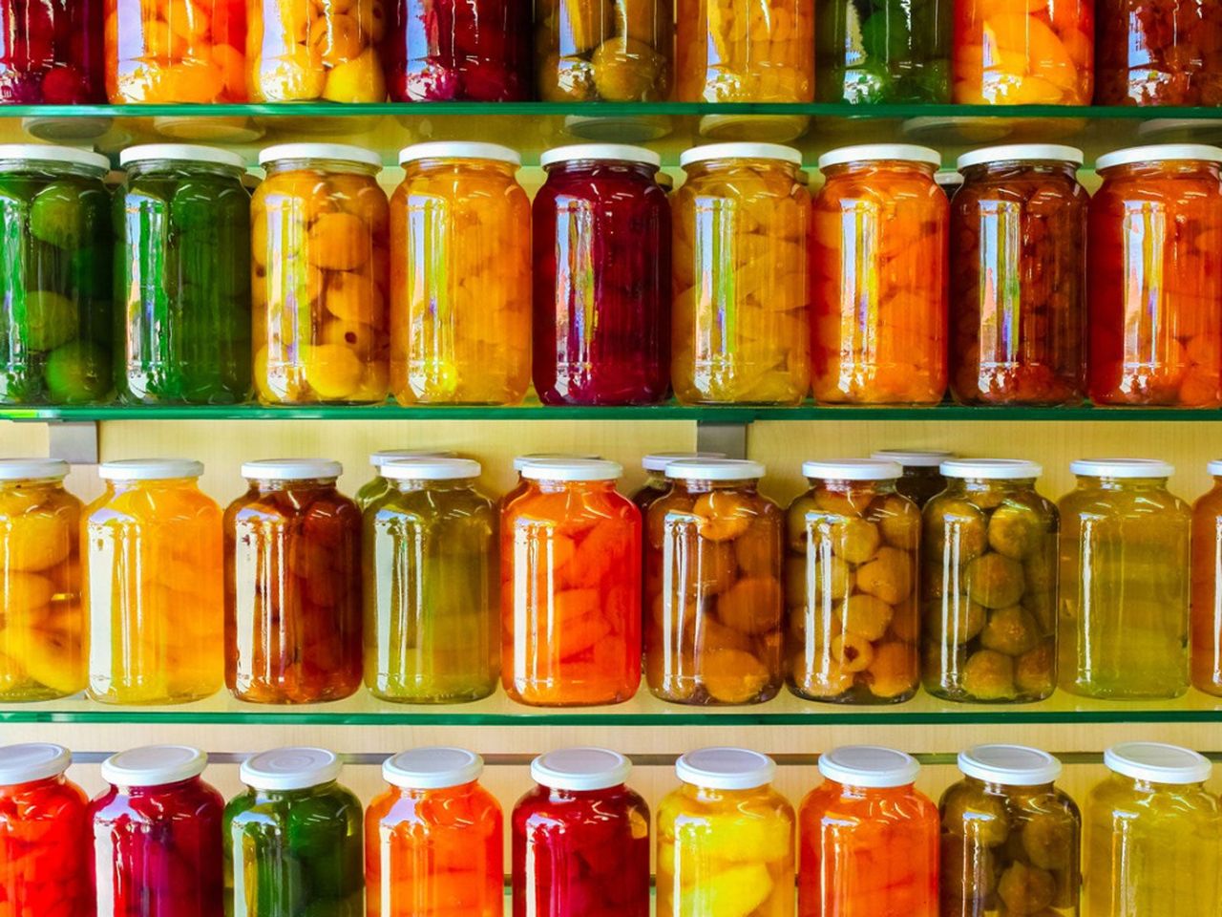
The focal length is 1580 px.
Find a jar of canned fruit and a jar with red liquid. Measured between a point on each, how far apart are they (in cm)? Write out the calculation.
Jar of canned fruit: at (461, 278), depth ~ 104.5 cm
Jar with red liquid: at (601, 278), depth ~ 104.3 cm
Difference across the image ~ 9.3 cm
Depth difference = 104.5 - 104.3 = 0.2 cm
Straight-line distance = sqrt(difference across the image**2 + depth difference**2) = sqrt(9.3**2 + 0.2**2) = 9.3 cm
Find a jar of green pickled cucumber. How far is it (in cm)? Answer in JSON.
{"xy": [182, 275], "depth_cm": 104.2}
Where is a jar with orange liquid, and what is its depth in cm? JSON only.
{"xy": [878, 278], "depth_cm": 104.8}
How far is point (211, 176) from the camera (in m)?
1.056
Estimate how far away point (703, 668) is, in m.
1.063
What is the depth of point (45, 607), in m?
1.070
